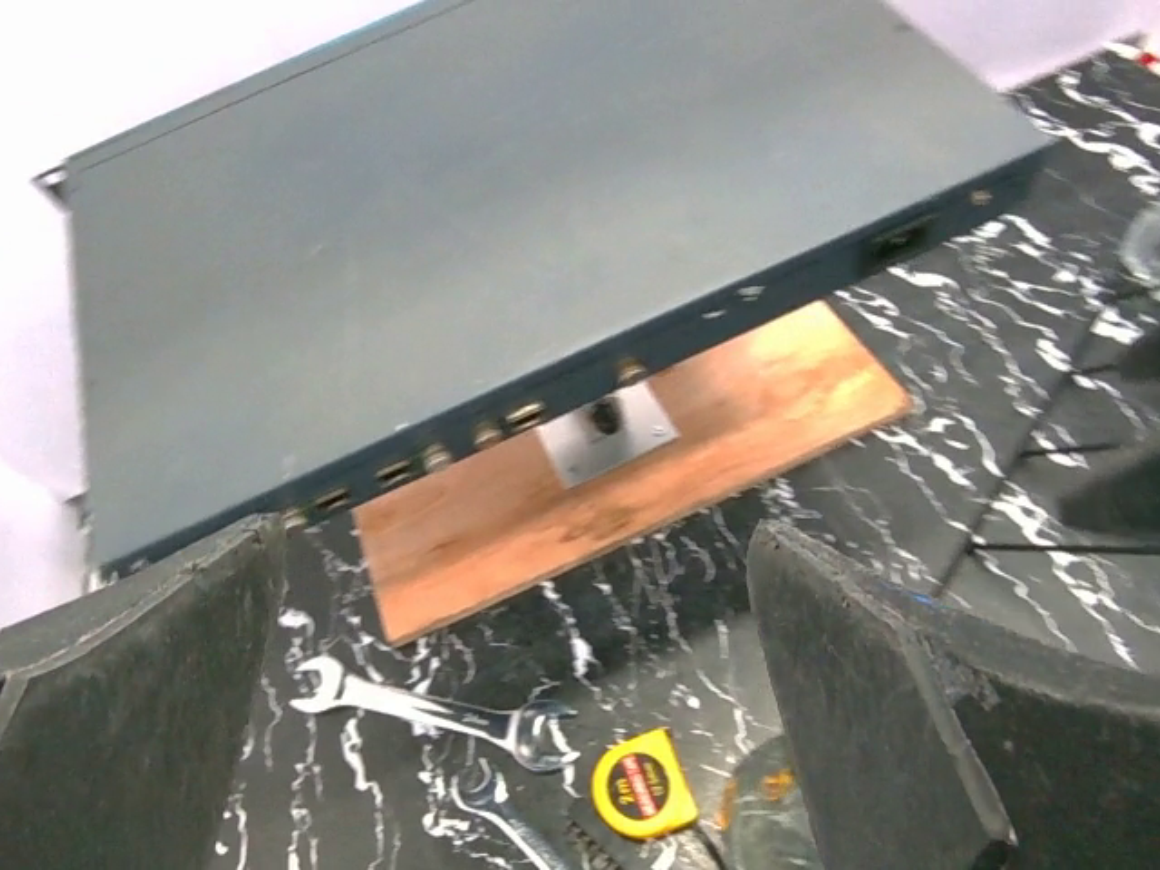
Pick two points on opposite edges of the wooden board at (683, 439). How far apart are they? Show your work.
Real span: about 43.7 cm
Edge pixels: (373, 578), (871, 355)
Span in the image = sqrt((871 - 373)^2 + (578 - 355)^2) = 546 px
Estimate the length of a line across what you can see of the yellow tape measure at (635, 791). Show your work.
Real span: about 5.8 cm
Edge pixels: (594, 807), (682, 773)
Span in the image = sqrt((682 - 594)^2 + (807 - 773)^2) = 94 px
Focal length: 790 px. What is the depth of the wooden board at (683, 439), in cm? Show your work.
Depth = focal length * real span / span in the image = 790 * 43.7 / 546 = 63.2 cm
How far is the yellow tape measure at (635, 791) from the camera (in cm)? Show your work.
Depth = focal length * real span / span in the image = 790 * 5.8 / 94 = 48.7 cm
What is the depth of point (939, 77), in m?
0.355
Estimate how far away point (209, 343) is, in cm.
36.7
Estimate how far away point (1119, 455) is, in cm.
20.5
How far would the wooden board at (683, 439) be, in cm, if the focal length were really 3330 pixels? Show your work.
Depth = focal length * real span / span in the image = 3330 * 43.7 / 546 = 266.5 cm
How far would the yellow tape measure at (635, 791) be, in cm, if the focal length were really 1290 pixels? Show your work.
Depth = focal length * real span / span in the image = 1290 * 5.8 / 94 = 79.6 cm
